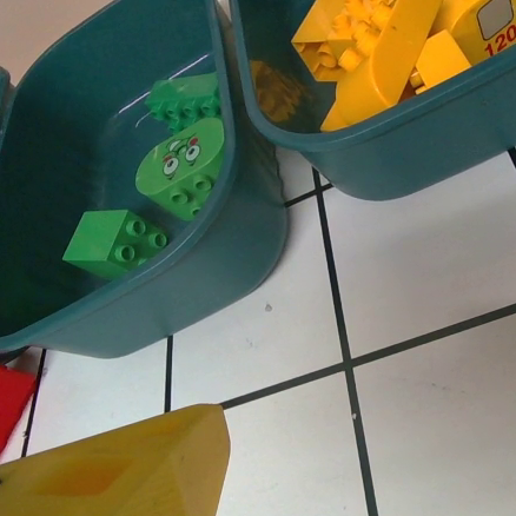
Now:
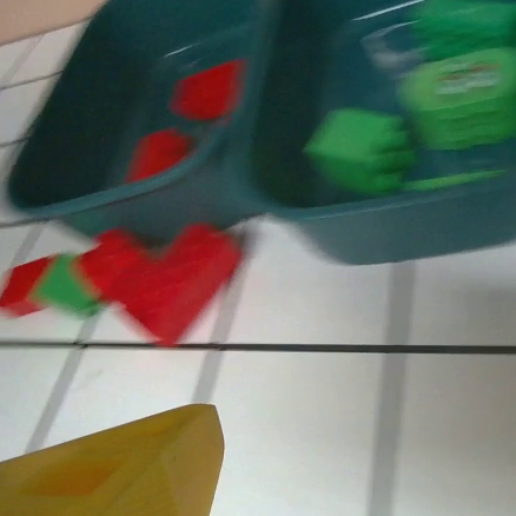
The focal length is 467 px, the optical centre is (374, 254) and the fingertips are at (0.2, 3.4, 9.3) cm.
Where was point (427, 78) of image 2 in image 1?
[156, 161]
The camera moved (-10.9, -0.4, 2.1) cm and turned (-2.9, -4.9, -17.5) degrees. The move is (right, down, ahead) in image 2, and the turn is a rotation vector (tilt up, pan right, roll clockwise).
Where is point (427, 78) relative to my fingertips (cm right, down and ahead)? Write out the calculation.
Match in image 1: (156, 161)
Lens distortion: small
Without the rotation = (156, 161) rotated by (2.9, 4.9, 17.5) degrees = (240, 85)
Parallax in x = 240 - 427 = -187 px
Pixels from centre = 240 - 374 = -134 px
Depth = (focal length * move right - pixels from centre * move ahead) / parallax = (467 * (-10.9) - (-134) * 2.1) / (-187) = (-5090.3 - (-281.4)) / (-187) = -4808.9 / (-187) = 25.7 cm
Right of the camera = (x - centre x) * depth / focal length = (427 - 374) * 25.7 / 467 = 2.9 cm
Down from the camera = (y - centre y) * depth / focal length = (78 - 254) * 25.7 / 467 = -9.7 cm
Offset = (right, down, depth) - fingertips = (2.9, -9.7, 25.7) - (0.2, 3.4, 9.3) = (2.7, -13.1, 16.4) cm
If I closed now, would that point be between the fingertips? no
